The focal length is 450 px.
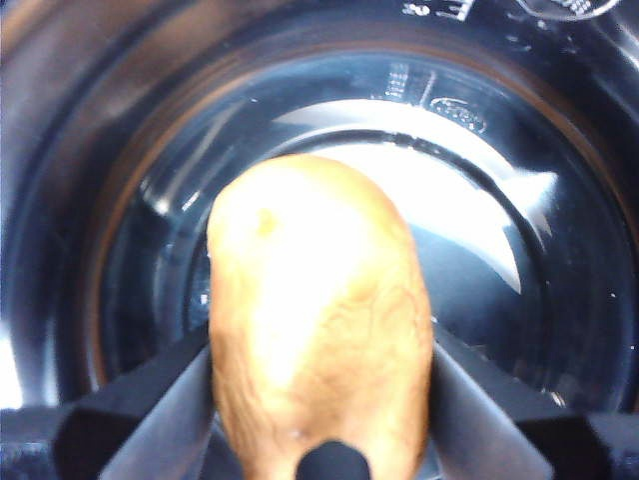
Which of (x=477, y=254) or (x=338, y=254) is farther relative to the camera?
(x=477, y=254)

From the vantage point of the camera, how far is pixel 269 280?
85 millimetres

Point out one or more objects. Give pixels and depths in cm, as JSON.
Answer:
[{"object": "potato", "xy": [315, 320], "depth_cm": 8.1}]

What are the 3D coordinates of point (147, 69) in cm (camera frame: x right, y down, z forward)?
(-5.0, -4.7, 12.7)

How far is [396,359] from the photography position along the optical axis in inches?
3.50

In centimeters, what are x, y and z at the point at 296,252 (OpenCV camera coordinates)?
(-0.6, 0.3, 8.6)

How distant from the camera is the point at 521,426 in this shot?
2.69 inches

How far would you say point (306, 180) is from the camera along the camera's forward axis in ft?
0.301

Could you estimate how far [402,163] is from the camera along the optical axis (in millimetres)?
183

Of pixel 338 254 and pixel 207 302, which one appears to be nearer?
pixel 338 254

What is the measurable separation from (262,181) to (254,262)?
0.017 m

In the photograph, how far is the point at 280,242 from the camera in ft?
0.285

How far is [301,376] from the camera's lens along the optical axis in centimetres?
8.0

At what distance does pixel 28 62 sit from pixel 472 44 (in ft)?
0.394

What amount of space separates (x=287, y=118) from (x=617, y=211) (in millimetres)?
117

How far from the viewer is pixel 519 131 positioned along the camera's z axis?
15.7 cm

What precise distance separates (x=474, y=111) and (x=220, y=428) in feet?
0.435

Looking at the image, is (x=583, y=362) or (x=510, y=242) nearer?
(x=583, y=362)
